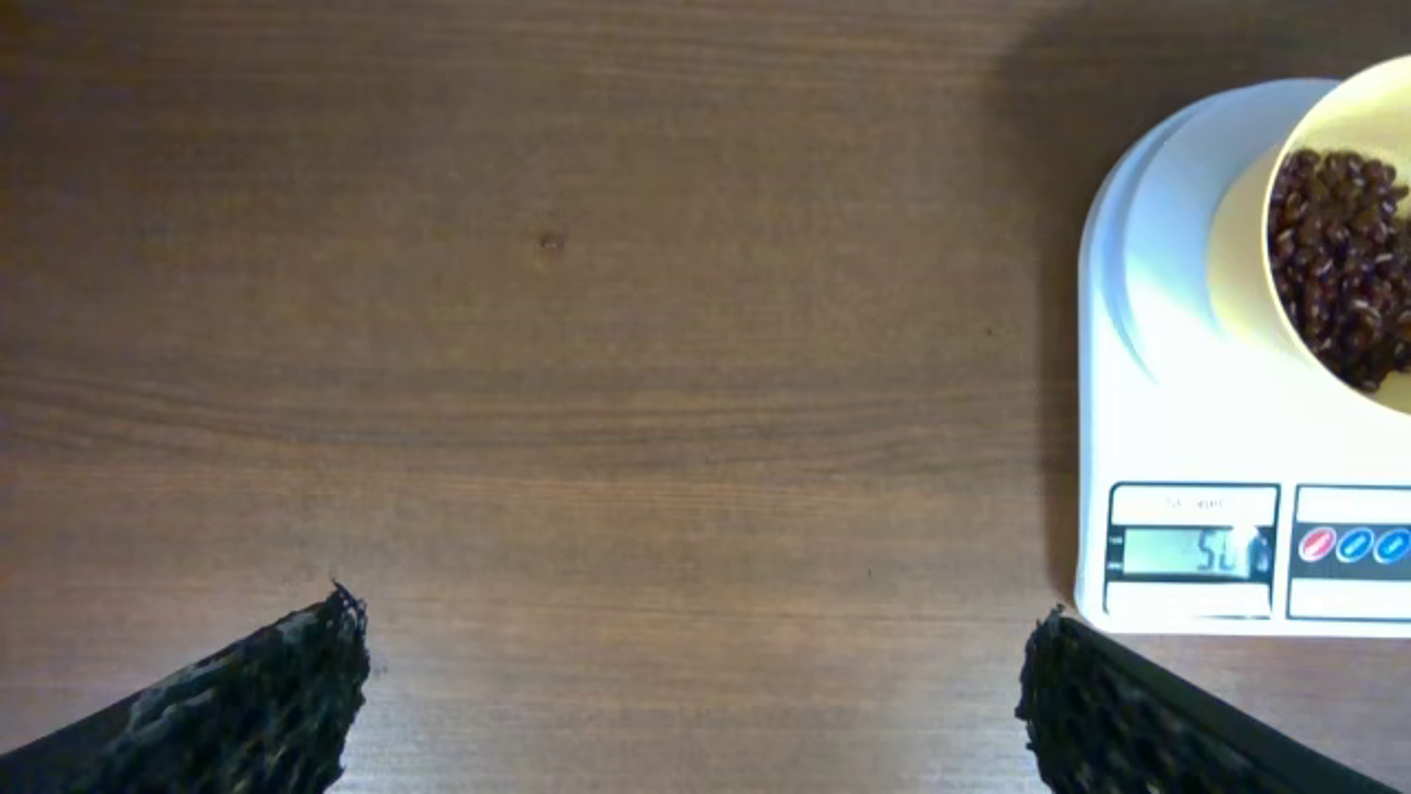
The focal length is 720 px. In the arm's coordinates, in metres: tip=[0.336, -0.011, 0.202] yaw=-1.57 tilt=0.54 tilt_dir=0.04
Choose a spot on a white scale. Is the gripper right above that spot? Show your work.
White scale: at (1246, 475)
Where the gripper would land: (714, 517)
Gap right in the picture ≈ 0.213 m
Gap up in the picture ≈ 0.022 m
Picture right, in the arm's axes = (cos(yaw), sin(yaw)) = (cos(-1.57), sin(-1.57)) = (0.001, -1.000)
Picture up, in the arm's axes = (-sin(yaw), cos(yaw)) = (1.000, 0.001)
Move = gap right × picture right + gap up × picture up = 0.213 × (0.001, -1.000) + 0.022 × (1.000, 0.001) = (0.022, -0.213) m
Goal = tip + move = (0.336, -0.011) + (0.022, -0.213) = (0.358, -0.224) m
Length of the move = √(0.022² + (-0.213)²) = 0.214 m
Lined up (within 0.02 m)? 0.214 ≥ 0.02, so no
